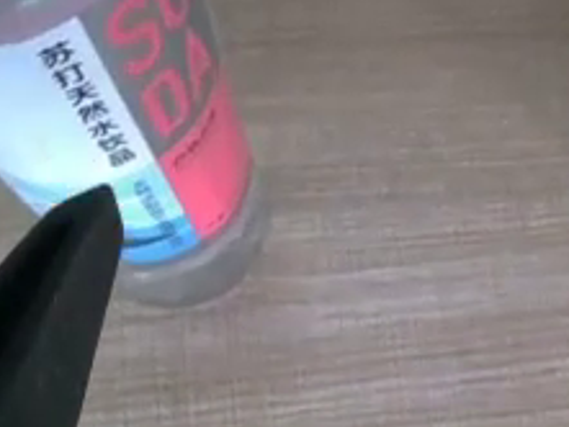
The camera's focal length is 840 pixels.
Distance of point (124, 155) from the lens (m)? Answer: 0.172
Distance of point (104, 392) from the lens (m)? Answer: 0.260
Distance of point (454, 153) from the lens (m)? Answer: 0.286
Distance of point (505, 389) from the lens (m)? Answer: 0.252
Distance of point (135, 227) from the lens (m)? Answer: 0.203
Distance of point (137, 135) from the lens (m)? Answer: 0.168
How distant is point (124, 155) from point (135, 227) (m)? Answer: 0.034
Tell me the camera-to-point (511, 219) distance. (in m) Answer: 0.274
